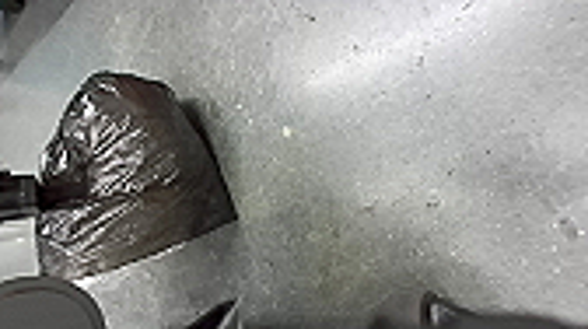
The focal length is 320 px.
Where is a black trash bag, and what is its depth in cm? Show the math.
Location: (131, 176)
Edges: (81, 86), (145, 256)
Span in pixels = √((145 − 81)² + (256 − 86)²) = 182 px
Actual span ≈ 26.8 cm
Distance from the camera = focal length × actual span ÷ span in pixels = 320 × 26.8 ÷ 182 = 47.1 cm
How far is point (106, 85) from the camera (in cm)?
45.9
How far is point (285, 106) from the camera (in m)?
0.507
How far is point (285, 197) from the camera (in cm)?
51.1
